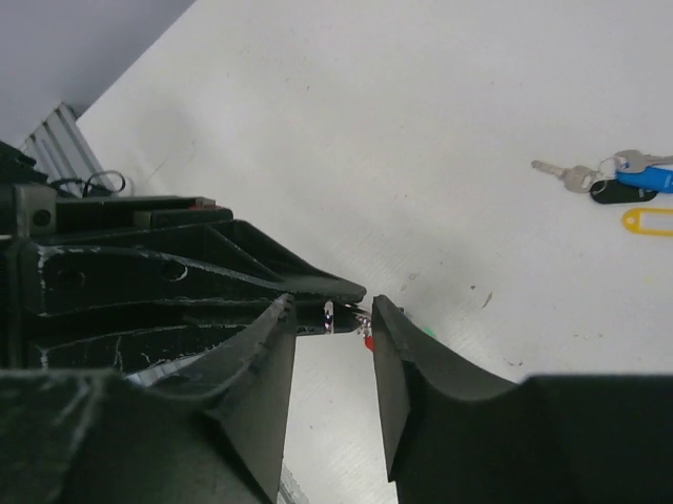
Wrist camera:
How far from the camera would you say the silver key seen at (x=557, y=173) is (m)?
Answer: 0.360
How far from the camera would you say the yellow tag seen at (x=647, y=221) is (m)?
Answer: 0.325
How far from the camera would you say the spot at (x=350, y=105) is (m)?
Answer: 0.460
